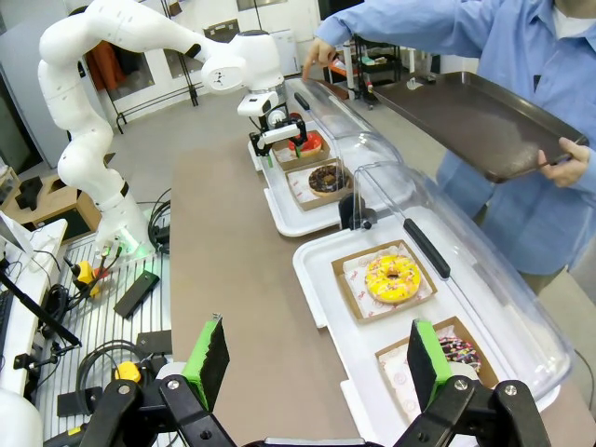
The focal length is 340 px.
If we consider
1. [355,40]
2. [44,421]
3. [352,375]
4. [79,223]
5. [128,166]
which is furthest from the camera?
[128,166]

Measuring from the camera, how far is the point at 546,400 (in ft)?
1.144

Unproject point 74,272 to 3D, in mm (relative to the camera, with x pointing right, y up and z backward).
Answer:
(-644, -119, -820)

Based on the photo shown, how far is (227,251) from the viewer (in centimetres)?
70.3

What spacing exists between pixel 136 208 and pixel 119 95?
3516 millimetres

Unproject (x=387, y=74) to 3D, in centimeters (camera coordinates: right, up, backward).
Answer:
(87.3, 153.1, -301.5)

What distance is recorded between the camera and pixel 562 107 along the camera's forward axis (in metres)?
0.413

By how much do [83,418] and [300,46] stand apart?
4353 millimetres

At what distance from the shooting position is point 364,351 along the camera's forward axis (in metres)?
0.491

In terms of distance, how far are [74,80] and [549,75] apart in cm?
100.5

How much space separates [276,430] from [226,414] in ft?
0.269

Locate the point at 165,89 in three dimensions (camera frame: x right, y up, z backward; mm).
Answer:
(-1659, 1754, -3747)

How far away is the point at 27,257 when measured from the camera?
3.086 ft

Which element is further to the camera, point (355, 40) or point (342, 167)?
point (355, 40)

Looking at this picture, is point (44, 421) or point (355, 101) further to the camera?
point (355, 101)

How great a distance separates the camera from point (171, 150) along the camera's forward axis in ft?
9.695

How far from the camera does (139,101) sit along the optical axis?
12.177 feet

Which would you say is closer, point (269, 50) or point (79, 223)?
point (269, 50)

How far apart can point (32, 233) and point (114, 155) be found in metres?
2.496

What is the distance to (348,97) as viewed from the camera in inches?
124.68

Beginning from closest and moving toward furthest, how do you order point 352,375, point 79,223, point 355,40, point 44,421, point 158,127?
point 352,375, point 44,421, point 79,223, point 355,40, point 158,127

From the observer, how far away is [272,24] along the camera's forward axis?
142.06 inches

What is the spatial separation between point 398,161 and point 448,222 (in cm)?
17.1
